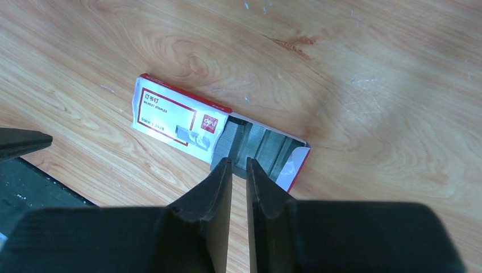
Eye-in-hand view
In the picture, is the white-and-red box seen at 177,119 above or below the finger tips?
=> In the picture, the white-and-red box seen at 177,119 is above the finger tips.
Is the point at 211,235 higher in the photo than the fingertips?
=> No.
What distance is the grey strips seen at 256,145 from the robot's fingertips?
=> The gap is 22 mm.
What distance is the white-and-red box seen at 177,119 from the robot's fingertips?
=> The gap is 47 mm.
